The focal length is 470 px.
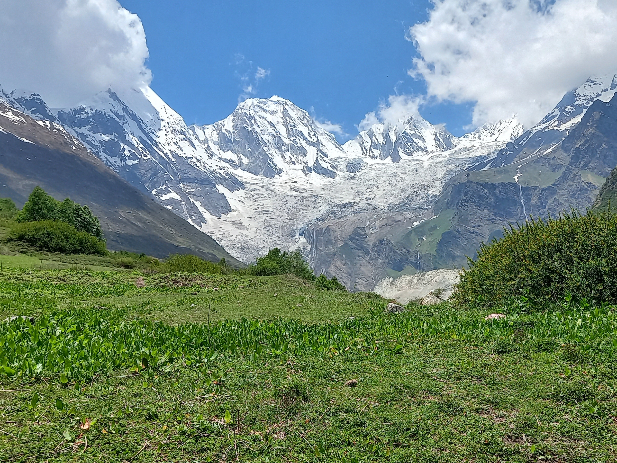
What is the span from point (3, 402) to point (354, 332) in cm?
829

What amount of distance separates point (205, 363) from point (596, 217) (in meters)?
19.6

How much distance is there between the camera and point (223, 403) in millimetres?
7323

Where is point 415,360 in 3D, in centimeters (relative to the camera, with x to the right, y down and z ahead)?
(230, 275, 974)

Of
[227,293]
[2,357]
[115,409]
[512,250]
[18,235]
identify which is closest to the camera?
[115,409]

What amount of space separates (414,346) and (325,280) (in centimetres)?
5222

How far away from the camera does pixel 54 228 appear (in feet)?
164

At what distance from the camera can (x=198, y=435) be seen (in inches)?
253

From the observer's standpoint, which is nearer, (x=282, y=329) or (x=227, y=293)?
(x=282, y=329)

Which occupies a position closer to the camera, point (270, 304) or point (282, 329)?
point (282, 329)

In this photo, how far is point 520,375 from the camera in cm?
791

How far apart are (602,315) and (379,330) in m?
6.09

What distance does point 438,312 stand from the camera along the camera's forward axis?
2045 cm

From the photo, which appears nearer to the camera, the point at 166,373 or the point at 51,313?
the point at 166,373

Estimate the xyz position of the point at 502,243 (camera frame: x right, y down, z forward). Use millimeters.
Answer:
(12588, 818, 28694)

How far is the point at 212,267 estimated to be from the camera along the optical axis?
205 ft

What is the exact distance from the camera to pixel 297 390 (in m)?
7.68

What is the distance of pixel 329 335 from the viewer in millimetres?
12606

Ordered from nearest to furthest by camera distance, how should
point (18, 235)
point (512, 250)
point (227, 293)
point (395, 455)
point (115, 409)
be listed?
point (395, 455), point (115, 409), point (512, 250), point (227, 293), point (18, 235)

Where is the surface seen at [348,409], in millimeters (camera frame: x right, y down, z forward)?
(638, 2698, 7062)

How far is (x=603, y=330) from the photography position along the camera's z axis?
957cm

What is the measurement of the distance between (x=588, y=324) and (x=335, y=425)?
754 cm

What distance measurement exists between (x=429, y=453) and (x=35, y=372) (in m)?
6.30
